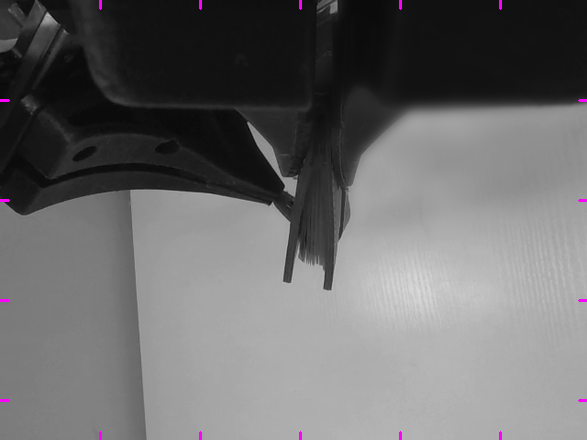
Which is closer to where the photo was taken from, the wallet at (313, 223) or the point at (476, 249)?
The wallet at (313, 223)

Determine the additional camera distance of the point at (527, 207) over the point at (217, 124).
Approx. 12.5 centimetres

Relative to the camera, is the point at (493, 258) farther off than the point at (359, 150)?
Yes

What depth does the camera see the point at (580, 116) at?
Approx. 27.4 centimetres

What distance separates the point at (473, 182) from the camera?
Approx. 31.9 centimetres

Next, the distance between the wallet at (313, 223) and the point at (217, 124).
Approx. 7.1 centimetres

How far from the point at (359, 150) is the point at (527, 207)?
Approx. 25.9 centimetres

